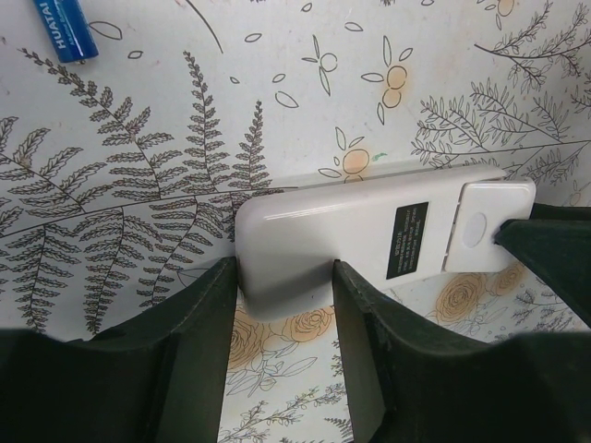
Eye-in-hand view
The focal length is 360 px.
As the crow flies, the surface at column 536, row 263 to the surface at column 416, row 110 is 88 millimetres.
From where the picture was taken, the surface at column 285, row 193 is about 138 millimetres away.
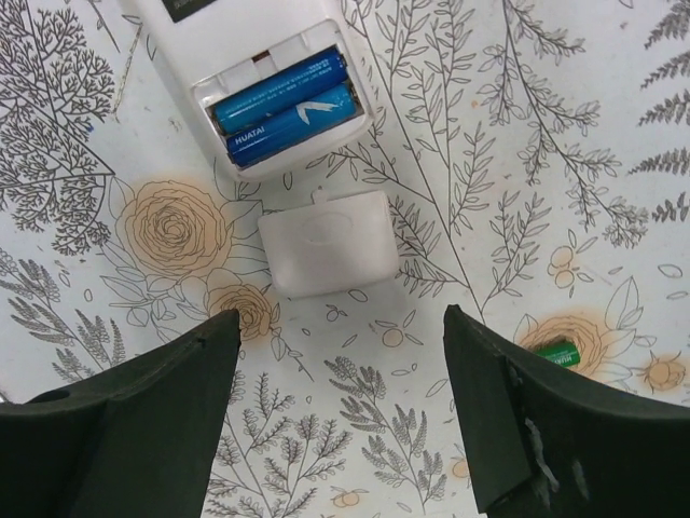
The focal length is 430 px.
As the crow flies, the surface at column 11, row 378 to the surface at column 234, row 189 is 131 millimetres.
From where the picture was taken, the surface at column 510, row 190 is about 160 millimetres away.
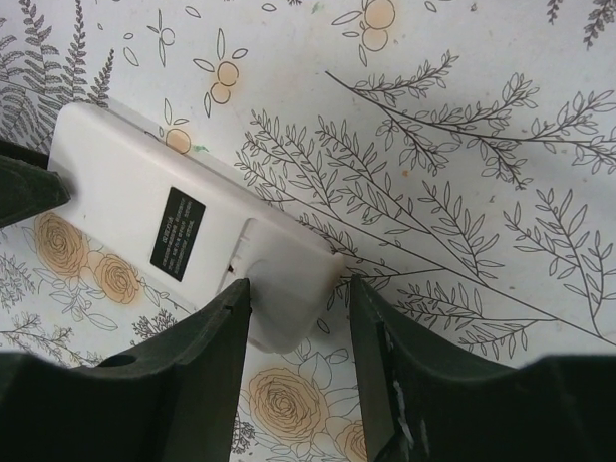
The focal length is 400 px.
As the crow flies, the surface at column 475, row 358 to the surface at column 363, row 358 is 40 millimetres.
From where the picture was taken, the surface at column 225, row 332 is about 101 millimetres away.
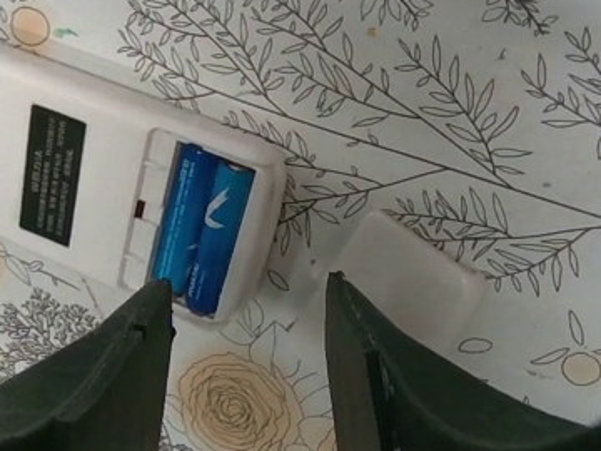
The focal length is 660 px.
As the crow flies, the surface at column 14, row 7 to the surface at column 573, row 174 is 153 millimetres.
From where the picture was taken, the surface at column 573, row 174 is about 153 millimetres away.
